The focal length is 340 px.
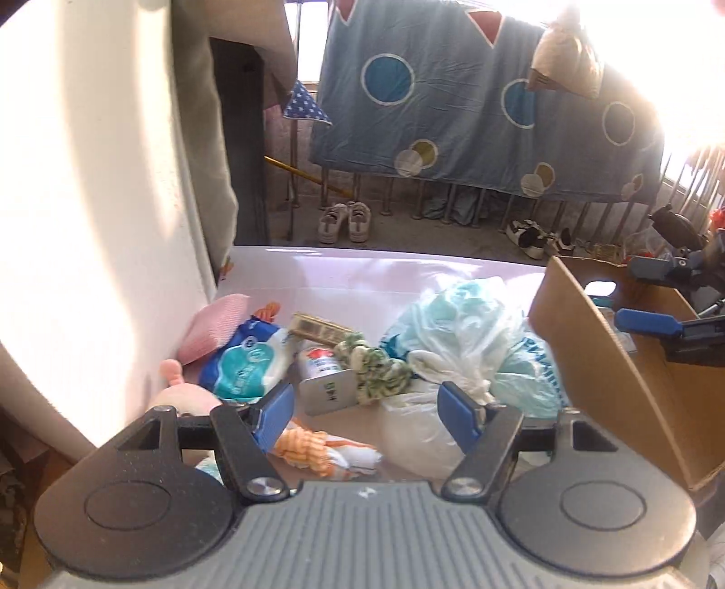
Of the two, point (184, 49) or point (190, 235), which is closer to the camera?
point (184, 49)

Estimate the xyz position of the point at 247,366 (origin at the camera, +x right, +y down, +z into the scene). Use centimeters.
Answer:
(-13.5, 6.5, 36.8)

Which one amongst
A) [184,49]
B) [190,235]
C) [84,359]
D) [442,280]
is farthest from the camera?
[442,280]

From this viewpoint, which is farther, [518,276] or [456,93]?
[456,93]

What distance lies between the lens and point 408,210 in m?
1.59

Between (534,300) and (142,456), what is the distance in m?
0.53

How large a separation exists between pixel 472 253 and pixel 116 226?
137.5cm

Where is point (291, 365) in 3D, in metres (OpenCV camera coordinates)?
(-0.089, 0.067, 0.395)

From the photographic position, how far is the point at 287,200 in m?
1.49

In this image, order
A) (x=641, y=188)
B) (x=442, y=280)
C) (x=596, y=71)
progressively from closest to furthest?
(x=442, y=280) < (x=596, y=71) < (x=641, y=188)

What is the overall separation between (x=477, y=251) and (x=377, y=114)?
730 millimetres

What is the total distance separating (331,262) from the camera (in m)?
0.57

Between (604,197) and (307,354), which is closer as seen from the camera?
(307,354)

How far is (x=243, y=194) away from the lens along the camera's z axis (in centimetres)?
71.8

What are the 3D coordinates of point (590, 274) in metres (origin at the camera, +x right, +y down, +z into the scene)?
(0.356, -0.055, 0.452)

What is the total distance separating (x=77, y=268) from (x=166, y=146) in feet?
0.59

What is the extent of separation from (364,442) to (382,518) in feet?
1.02

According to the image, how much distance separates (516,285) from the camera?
0.56 metres

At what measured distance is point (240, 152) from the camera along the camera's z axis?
25.74 inches

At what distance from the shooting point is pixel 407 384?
13.76 inches

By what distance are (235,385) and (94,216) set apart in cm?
22.9

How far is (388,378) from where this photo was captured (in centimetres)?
34.5

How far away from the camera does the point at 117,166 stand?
0.23 m
